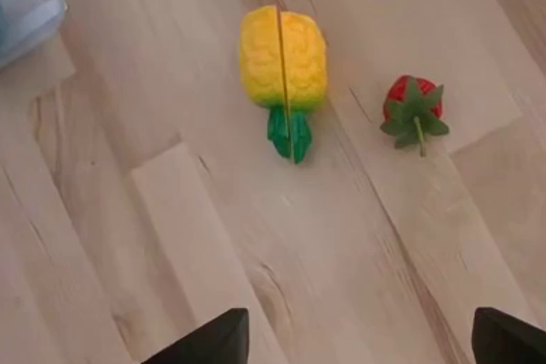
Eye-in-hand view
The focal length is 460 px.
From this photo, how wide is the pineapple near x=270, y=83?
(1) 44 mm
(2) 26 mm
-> 1
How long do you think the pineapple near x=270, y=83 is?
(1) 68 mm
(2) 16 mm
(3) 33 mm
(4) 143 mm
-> 1
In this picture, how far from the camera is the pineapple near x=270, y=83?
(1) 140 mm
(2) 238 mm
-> 2
